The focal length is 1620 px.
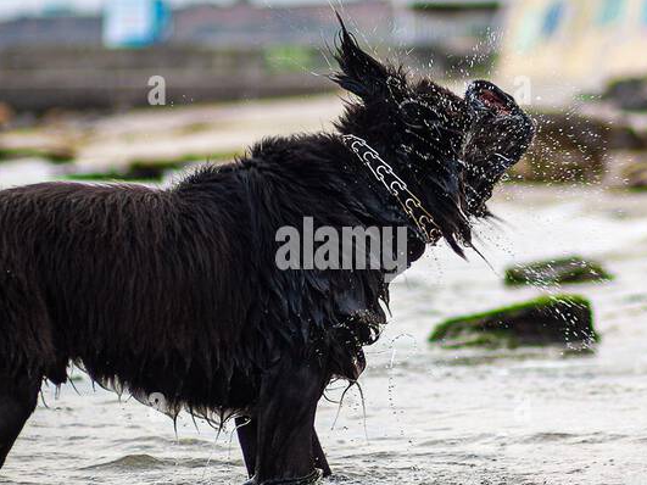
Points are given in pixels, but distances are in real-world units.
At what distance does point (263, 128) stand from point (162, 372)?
86.7ft

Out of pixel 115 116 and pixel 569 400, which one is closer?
pixel 569 400

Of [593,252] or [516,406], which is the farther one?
[593,252]

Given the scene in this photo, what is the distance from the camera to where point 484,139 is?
6049 mm

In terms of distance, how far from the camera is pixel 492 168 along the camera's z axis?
239 inches

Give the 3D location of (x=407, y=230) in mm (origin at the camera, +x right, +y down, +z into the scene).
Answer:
(308, -42, 5949)

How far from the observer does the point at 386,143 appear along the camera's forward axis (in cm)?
599

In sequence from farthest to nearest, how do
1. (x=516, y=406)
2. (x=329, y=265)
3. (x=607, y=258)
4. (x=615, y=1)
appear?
(x=615, y=1), (x=607, y=258), (x=516, y=406), (x=329, y=265)

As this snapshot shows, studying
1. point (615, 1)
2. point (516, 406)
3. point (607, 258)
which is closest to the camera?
point (516, 406)

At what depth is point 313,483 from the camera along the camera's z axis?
5966mm

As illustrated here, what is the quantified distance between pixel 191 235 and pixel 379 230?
724 millimetres

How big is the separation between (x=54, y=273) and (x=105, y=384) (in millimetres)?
499

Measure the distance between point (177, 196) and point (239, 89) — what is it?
4708cm

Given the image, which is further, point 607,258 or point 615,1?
point 615,1

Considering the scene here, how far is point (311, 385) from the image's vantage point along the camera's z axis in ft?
19.1

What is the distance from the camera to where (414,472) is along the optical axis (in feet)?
20.9

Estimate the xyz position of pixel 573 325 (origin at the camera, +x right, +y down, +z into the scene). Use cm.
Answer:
(148, 50, 961)

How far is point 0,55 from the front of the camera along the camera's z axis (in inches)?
2068

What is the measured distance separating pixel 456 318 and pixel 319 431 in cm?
291

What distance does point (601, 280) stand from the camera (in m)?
12.5

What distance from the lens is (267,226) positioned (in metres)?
5.75

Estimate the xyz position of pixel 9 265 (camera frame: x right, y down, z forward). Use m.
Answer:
(-1.02, 0.07, 5.26)

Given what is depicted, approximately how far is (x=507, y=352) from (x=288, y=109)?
106ft
